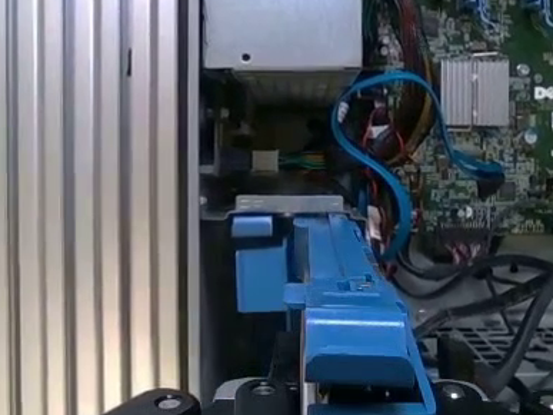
Determine whether the spot at (372,138) is positioned at a distance of less than 19 centimeters from the camera.
(a) Yes
(b) No
=> (b) No
I want to know how far the spot at (539,219) is from the spot at (372,138).
(a) 13.4 centimeters
(b) 19.8 centimeters
=> (a) 13.4 centimeters
please estimate depth for the spot at (157,56)
(a) 225.1 centimeters
(b) 68.1 centimeters
(c) 37.5 centimeters
(d) 123.9 centimeters
=> (c) 37.5 centimeters
Compute the depth of the spot at (295,139) in camera coordinates.
(a) 35.4 centimeters
(b) 60.3 centimeters
(c) 102.7 centimeters
=> (a) 35.4 centimeters
How much distance lies between the spot at (52,281) and the spot at (295,139), point to point?
(a) 33.7 centimeters
(b) 60.9 centimeters
(c) 18.6 centimeters
(d) 110.1 centimeters
=> (c) 18.6 centimeters
Now find how far the spot at (427,23) is from the spot at (475,298).
(a) 8.7 centimeters
(b) 38.1 centimeters
(c) 4.1 centimeters
(d) 18.2 centimeters
=> (d) 18.2 centimeters
how far away is the spot at (427,23) from the camera in this shot
(a) 35.2 centimeters
(b) 19.4 centimeters
=> (a) 35.2 centimeters
